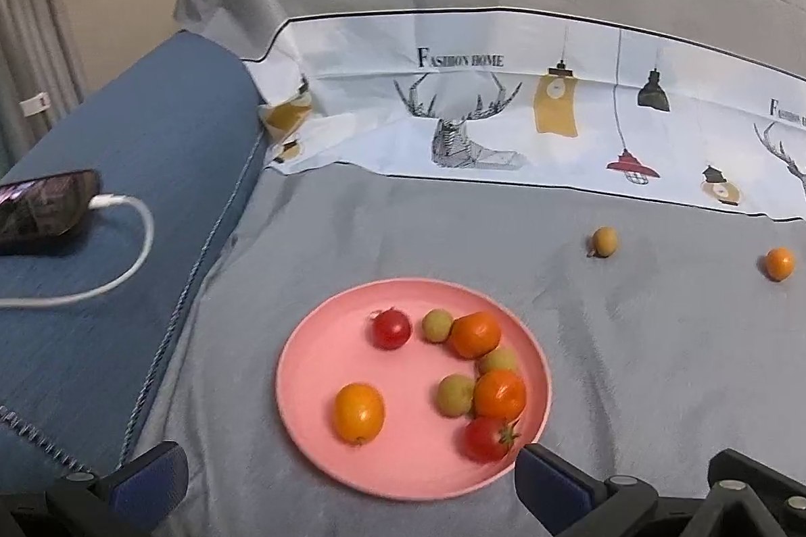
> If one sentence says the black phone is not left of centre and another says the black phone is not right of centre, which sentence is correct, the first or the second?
the second
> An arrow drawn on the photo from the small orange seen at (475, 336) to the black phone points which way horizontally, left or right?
left
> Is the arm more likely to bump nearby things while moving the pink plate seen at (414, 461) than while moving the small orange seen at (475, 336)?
yes
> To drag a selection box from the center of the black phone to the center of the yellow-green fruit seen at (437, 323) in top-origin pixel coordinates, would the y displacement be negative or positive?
positive
